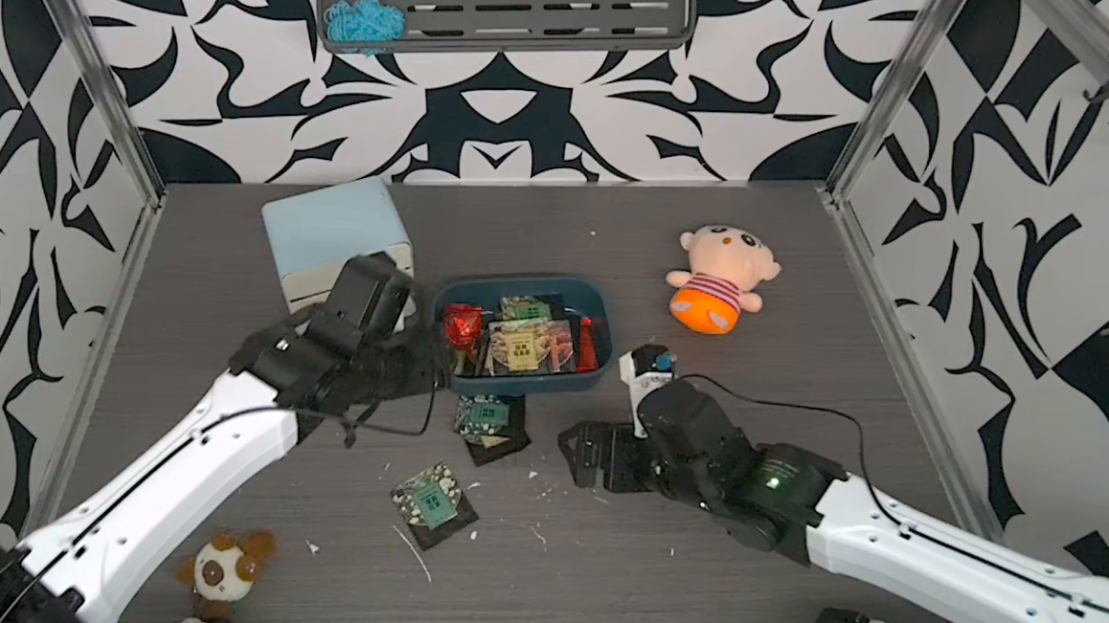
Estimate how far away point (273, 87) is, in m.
1.118
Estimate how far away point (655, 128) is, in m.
1.179
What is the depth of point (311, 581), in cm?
84.1
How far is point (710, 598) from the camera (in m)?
0.821
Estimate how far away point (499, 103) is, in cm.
114.8
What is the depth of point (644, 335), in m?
1.049
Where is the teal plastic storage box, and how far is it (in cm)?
(496, 332), 97.5 cm
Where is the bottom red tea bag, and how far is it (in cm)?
(586, 363), 98.8 cm
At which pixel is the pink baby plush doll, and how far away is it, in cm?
(728, 264), 102.5 cm
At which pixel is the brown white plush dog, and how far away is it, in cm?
(221, 572), 80.4 cm
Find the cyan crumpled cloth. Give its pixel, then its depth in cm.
(363, 24), 92.1 cm
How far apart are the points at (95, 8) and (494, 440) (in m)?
0.803
